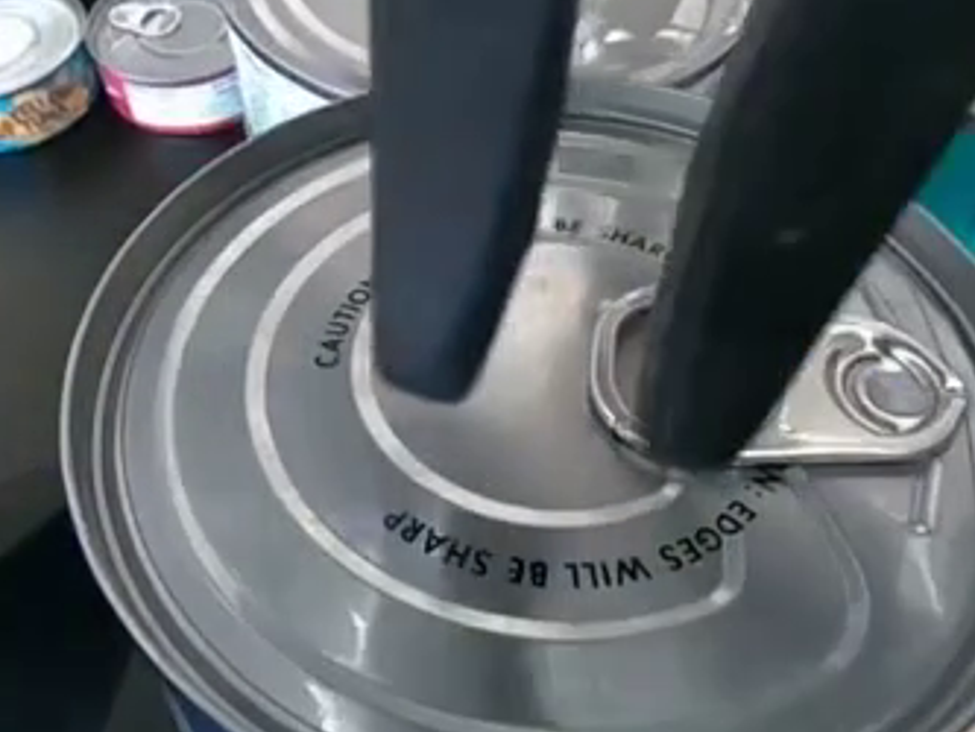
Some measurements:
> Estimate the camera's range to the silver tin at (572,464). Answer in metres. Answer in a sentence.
The depth of the silver tin at (572,464) is 0.081 metres.
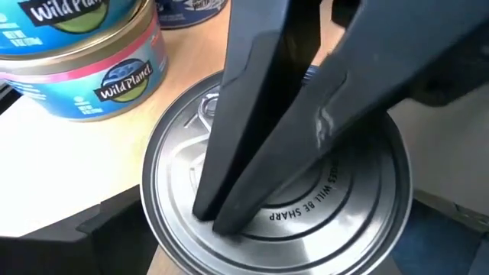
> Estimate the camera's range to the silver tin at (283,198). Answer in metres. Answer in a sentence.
The depth of the silver tin at (283,198) is 0.075 metres.
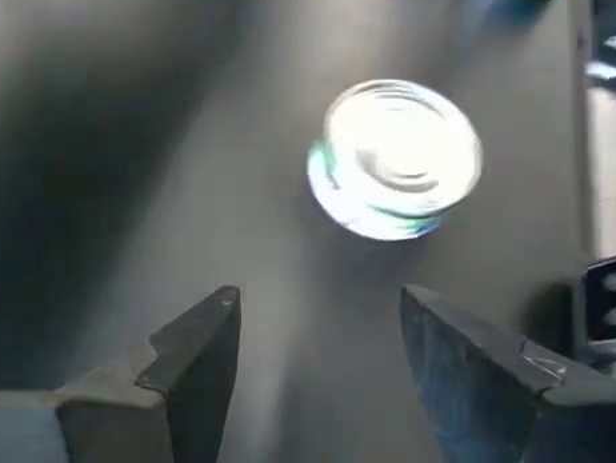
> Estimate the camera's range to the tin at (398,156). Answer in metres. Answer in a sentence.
The depth of the tin at (398,156) is 0.208 metres.
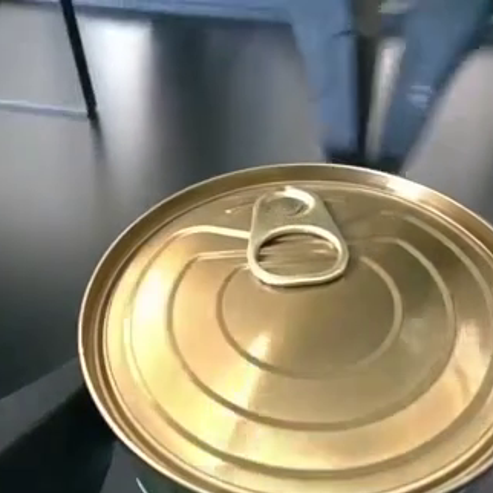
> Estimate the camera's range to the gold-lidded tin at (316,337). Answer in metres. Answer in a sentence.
The depth of the gold-lidded tin at (316,337) is 0.089 metres.
